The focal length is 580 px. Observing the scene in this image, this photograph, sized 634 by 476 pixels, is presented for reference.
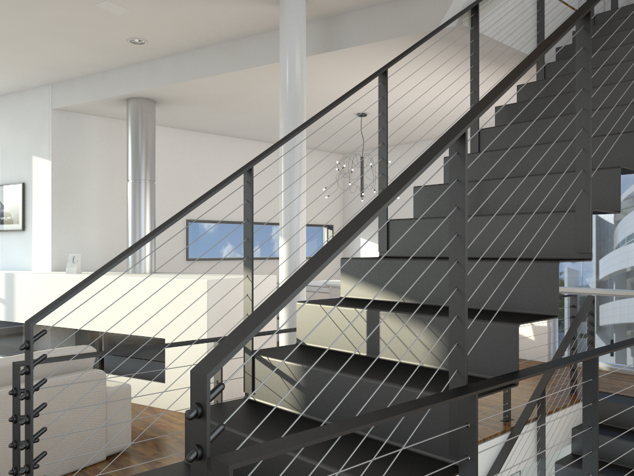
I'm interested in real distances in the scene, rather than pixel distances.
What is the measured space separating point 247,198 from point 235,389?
2.07m

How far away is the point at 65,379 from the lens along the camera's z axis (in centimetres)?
264

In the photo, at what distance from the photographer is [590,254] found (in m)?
1.93

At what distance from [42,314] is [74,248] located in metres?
3.66

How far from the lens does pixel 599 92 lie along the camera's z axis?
288cm

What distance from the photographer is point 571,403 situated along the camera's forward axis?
155 inches

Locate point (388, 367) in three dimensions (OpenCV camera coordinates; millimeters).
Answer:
(221, 403, 1814)

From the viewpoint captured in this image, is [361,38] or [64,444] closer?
[64,444]

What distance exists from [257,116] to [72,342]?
2.41 m

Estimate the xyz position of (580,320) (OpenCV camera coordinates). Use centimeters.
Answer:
(176, 55, 391)

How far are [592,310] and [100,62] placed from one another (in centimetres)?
395

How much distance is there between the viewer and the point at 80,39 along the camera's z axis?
384 cm

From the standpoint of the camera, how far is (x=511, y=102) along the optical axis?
15.4 feet

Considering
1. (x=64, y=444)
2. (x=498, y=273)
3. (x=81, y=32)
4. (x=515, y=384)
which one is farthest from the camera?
(x=81, y=32)

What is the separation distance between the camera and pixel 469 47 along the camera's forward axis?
11.2ft

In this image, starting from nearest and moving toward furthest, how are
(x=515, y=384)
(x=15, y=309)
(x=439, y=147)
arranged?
(x=439, y=147), (x=515, y=384), (x=15, y=309)

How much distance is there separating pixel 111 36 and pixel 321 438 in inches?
138

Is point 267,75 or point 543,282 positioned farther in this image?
point 267,75

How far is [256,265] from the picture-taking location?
6.31 m

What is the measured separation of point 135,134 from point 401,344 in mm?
3304

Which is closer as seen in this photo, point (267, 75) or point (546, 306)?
point (546, 306)

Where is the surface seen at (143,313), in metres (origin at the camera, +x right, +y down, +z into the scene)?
(-1.15, 0.50, 3.85)

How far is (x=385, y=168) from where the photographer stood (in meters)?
2.57
